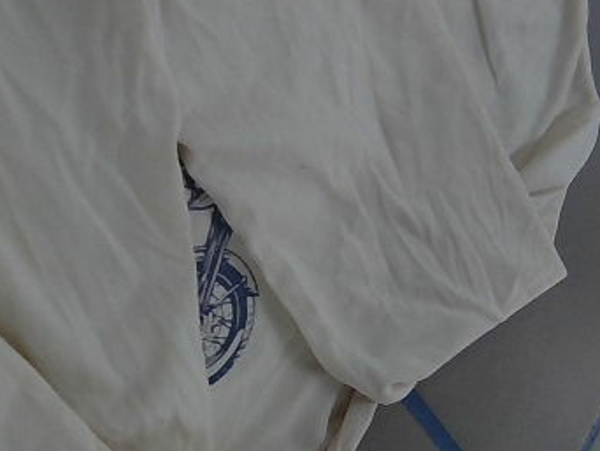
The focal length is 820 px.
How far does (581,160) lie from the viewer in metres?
0.433

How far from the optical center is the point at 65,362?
0.849 ft

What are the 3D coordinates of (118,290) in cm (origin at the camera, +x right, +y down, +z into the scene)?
(-5.9, 2.1, 27.0)

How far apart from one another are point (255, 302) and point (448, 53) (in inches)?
5.31

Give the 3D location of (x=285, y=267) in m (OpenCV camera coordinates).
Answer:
(-0.006, 0.016, 0.311)

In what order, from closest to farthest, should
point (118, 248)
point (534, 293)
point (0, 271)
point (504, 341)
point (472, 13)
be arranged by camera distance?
point (0, 271)
point (118, 248)
point (472, 13)
point (534, 293)
point (504, 341)

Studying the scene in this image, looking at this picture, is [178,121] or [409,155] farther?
[409,155]

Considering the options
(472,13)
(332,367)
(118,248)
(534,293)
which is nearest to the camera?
(118,248)

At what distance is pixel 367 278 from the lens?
337mm

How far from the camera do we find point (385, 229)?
342 mm

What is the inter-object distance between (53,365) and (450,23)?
218 millimetres

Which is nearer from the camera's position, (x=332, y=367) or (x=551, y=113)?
(x=332, y=367)

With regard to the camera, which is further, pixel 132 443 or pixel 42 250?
pixel 132 443

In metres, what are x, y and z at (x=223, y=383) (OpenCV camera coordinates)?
(-0.029, 0.060, 0.310)

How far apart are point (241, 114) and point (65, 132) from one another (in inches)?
2.48

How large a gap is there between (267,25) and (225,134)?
0.041 meters

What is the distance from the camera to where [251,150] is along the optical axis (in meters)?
0.293

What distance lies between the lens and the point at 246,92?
0.289 m

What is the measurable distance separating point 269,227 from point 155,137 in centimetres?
5.9

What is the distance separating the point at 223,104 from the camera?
0.283 m

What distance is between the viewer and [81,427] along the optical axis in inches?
10.16

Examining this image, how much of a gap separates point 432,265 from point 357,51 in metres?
0.100

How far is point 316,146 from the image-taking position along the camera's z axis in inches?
12.34
